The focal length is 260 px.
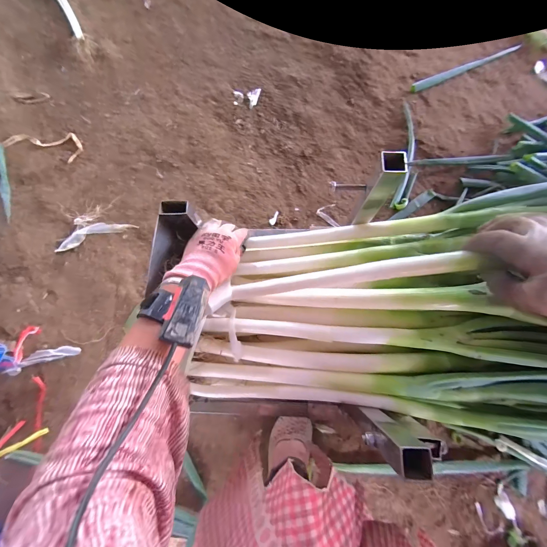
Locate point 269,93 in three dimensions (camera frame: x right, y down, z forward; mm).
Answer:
(-14, -582, 839)

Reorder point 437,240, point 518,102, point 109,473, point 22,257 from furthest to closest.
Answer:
1. point 518,102
2. point 22,257
3. point 437,240
4. point 109,473

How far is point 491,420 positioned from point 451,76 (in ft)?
3.337

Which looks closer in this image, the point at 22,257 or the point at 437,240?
the point at 437,240

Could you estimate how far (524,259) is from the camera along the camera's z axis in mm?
241

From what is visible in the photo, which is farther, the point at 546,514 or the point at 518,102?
the point at 518,102

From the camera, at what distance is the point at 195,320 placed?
261 mm

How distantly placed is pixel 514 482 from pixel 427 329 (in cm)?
55.7

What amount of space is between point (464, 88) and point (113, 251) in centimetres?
117.4

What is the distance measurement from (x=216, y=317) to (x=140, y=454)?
0.180 metres

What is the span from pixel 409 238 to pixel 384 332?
5.67 inches

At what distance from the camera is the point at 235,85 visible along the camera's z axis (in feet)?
2.762

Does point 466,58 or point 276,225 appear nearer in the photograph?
point 276,225

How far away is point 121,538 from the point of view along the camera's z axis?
0.164 metres

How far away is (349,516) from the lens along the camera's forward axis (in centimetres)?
23.1

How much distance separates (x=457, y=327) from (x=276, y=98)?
0.838 meters

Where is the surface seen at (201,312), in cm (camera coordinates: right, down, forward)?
(-7.5, 4.1, 27.1)

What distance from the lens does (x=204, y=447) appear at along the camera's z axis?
606 mm

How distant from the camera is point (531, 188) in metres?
0.319

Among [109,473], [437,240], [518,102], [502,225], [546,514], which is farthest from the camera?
[518,102]

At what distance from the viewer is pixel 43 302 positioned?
68.9cm

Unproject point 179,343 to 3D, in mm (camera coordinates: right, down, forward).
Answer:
(-91, 68, 250)

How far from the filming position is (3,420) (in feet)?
2.005
